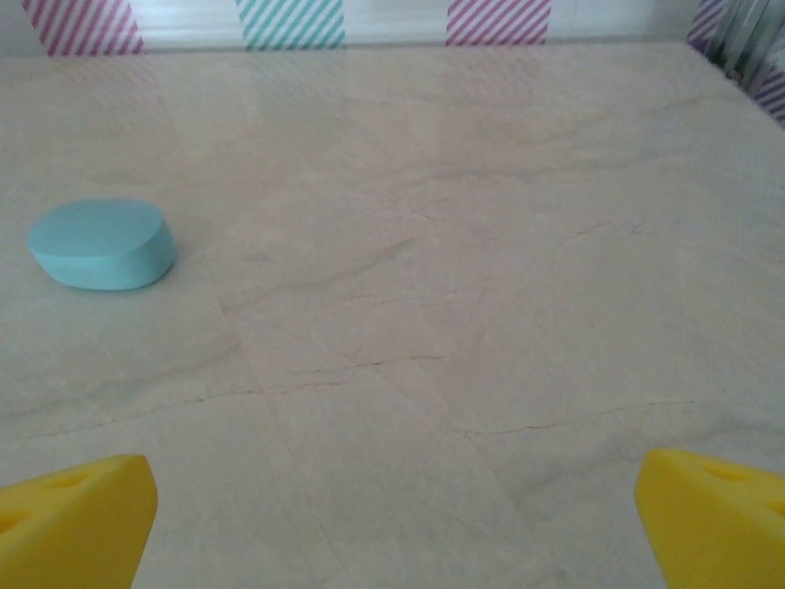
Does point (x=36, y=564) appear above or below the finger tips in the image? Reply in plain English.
Point (x=36, y=564) appears below the finger tips in the image.
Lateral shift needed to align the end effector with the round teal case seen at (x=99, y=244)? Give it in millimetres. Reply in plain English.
The lateral offset of the round teal case from the gripper fingertips is 125 millimetres to the left.
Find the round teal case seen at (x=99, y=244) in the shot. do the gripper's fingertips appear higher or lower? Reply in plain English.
In the shot, the gripper's fingertips appear lower than the round teal case seen at (x=99, y=244).
